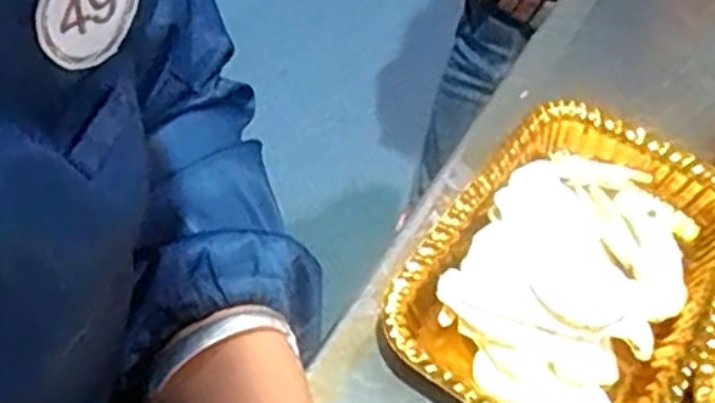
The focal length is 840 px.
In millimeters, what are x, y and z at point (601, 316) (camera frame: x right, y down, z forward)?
(100, 47, 353)

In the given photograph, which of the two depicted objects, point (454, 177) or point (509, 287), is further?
point (454, 177)

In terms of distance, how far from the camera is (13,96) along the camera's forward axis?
0.19 metres

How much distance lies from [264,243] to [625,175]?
19.5 centimetres

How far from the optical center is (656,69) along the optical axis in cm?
52.0

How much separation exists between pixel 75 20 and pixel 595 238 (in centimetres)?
27.1

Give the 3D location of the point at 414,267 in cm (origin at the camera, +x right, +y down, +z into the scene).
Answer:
(2.6, 3.0, 38.7)

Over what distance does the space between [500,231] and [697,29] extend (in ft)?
0.78

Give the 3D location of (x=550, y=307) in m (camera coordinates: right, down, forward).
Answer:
(0.080, 0.044, 0.357)

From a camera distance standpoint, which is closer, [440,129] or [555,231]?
[555,231]

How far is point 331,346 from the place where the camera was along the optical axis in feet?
1.24

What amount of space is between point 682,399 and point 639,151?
139 millimetres

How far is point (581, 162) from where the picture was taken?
438 millimetres

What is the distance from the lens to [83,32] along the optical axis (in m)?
0.20

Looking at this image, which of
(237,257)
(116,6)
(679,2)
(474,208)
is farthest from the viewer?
(679,2)

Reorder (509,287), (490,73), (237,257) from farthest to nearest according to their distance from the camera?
1. (490,73)
2. (509,287)
3. (237,257)

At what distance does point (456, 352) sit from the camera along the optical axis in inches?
15.18

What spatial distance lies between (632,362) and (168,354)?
204mm

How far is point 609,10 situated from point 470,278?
255 millimetres

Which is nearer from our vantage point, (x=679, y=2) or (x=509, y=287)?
(x=509, y=287)

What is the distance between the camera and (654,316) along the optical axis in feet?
1.28

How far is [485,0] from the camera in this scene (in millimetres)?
950

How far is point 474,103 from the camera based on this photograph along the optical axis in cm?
103.8
